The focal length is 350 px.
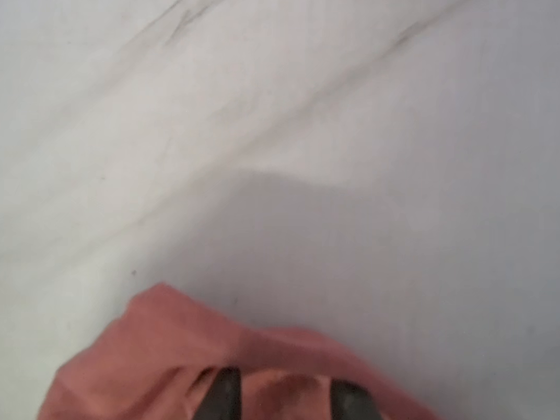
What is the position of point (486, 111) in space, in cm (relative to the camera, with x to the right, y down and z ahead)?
(5.4, -2.4, 9.0)

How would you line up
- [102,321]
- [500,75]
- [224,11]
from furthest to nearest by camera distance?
1. [102,321]
2. [224,11]
3. [500,75]

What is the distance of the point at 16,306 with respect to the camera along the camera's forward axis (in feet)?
0.51

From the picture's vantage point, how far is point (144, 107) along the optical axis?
4.96 inches

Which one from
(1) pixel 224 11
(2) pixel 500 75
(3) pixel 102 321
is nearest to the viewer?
(2) pixel 500 75

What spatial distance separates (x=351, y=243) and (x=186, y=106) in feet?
0.23

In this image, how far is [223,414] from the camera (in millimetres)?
77

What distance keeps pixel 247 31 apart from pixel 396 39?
46 mm

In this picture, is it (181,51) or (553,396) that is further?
(181,51)

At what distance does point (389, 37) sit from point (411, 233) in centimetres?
5.2

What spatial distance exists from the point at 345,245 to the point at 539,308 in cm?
5.1

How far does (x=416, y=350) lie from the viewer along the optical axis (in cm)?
10.1

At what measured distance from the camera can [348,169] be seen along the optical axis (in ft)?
0.34

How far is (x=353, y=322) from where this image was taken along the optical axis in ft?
0.35

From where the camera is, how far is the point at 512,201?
9.0 cm

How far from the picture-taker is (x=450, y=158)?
0.09 meters

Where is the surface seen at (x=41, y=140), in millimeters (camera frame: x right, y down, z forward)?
(-99, -27, 144)

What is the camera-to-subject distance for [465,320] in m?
0.10

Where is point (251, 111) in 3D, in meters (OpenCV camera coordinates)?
(-0.009, -0.030, 0.112)

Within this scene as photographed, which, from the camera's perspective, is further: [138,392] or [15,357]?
[15,357]

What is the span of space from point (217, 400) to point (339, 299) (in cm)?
4.3

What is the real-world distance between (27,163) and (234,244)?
0.330 ft

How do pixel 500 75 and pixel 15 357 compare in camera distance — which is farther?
pixel 15 357
